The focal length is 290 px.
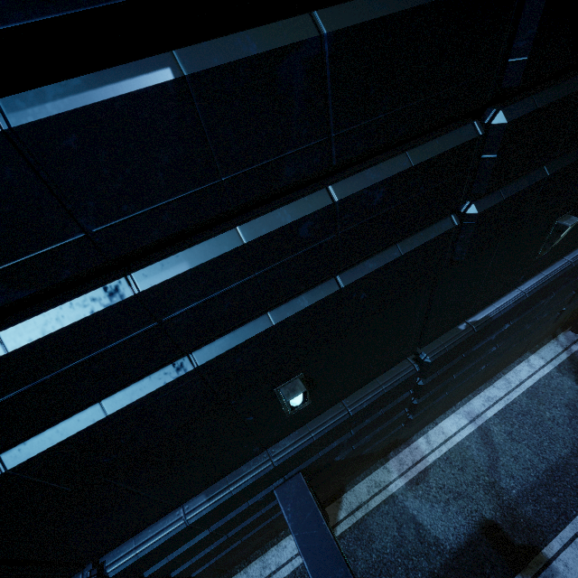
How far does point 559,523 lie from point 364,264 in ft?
34.2

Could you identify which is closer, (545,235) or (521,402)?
(545,235)

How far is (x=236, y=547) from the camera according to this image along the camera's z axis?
6.35 m

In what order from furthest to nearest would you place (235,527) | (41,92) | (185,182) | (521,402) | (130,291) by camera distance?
1. (521,402)
2. (235,527)
3. (130,291)
4. (185,182)
5. (41,92)

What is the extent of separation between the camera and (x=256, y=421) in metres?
3.96

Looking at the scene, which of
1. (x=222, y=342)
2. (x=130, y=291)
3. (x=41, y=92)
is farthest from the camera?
(x=222, y=342)

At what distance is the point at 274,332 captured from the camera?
269 centimetres

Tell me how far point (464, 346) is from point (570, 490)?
21.9 ft

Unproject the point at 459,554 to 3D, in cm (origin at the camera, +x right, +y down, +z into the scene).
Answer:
(453, 705, 769)

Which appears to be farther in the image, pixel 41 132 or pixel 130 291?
pixel 130 291

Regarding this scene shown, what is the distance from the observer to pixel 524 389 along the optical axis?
33.4ft

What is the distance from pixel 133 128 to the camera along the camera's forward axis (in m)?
1.34

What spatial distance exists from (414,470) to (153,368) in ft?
32.7

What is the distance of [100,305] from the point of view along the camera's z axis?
1.76m

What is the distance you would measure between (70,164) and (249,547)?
9.98m

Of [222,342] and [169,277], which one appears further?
[222,342]

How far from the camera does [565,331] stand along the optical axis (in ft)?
37.3

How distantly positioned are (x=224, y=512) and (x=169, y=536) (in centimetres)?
86

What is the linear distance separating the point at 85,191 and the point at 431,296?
14.5ft

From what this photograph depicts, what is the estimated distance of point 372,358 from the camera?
460 cm

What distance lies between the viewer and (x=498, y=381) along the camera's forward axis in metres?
10.5

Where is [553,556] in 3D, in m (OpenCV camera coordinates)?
(6.73, 6.82, 7.36)

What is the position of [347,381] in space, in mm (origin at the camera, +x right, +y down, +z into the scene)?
(935, 1485, 4637)
